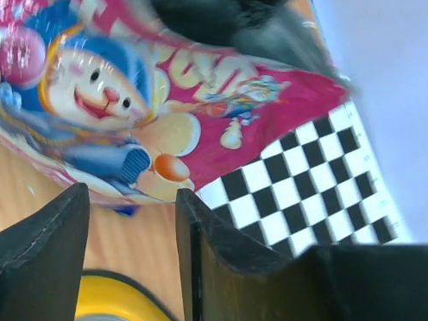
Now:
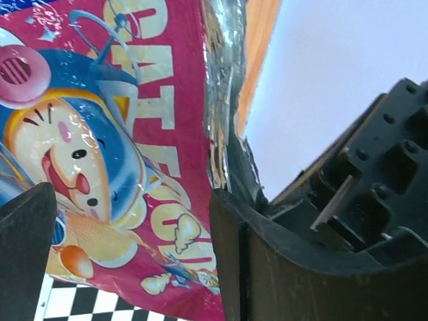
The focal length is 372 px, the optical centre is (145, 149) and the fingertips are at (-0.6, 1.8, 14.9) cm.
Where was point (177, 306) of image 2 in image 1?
[260, 139]
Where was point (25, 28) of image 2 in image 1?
[1, 19]
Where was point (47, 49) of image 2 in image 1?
[26, 22]
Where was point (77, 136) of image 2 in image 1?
[86, 65]
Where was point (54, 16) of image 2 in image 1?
out of view
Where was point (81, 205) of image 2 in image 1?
[123, 113]
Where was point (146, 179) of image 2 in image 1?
[147, 52]
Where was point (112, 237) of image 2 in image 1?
[174, 125]
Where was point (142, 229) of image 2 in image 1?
[174, 93]
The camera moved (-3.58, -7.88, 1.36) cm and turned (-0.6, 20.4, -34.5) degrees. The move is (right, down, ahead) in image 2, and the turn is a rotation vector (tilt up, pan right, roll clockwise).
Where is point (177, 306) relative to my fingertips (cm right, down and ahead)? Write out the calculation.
In image 1: (260, 139)
Lens distortion: small
Without the rotation = (260, 139) rotated by (0.6, -20.4, 34.5) degrees = (119, 162)
Shift in y = 162 − 306 = -144 px
Pixels from centre = 162 − 149 = 13 px
Depth = (focal length × move down − pixels from centre × move ahead) / shift = (372 × (-7.88) − 13 × 1.36) / (-144) = (-2931.36 − 17.68) / (-144) = -2949.04 / (-144) = 20.5 cm
Right of the camera = (x − centre x) × depth / focal length = (177 − 145) × 20.5 / 372 = 1.8 cm
Down from the camera = (y − centre y) × depth / focal length = (306 − 149) × 20.5 / 372 = 8.7 cm
Offset = (right, down, depth) − fingertips = (1.8, 8.7, 20.5) − (-0.6, 1.8, 14.9) = (2.4, 6.9, 5.6) cm
Between the fingers? no
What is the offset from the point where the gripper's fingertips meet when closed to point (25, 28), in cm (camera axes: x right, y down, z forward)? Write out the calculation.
In image 1: (1, 19)
Lens distortion: small
Without the rotation = (1, 19) rotated by (0.6, -20.4, 34.5) degrees = (-43, -122)
Shift in y = -122 − 28 = -150 px
Pixels from centre = -122 − 149 = -271 px
Depth = (focal length × move down − pixels from centre × move ahead) / shift = (372 × (-7.88) − (-271) × 1.36) / (-150) = (-2931.36 − (-368.56)) / (-150) = -2562.8 / (-150) = 17.1 cm
Right of the camera = (x − centre x) × depth / focal length = (25 − 145) × 17.1 / 372 = -5.5 cm
Down from the camera = (y − centre y) × depth / focal length = (28 − 149) × 17.1 / 372 = -5.6 cm
Offset = (right, down, depth) − fingertips = (-5.5, -5.6, 17.1) − (-0.6, 1.8, 14.9) = (-4.9, -7.4, 2.2) cm
Between the fingers? no
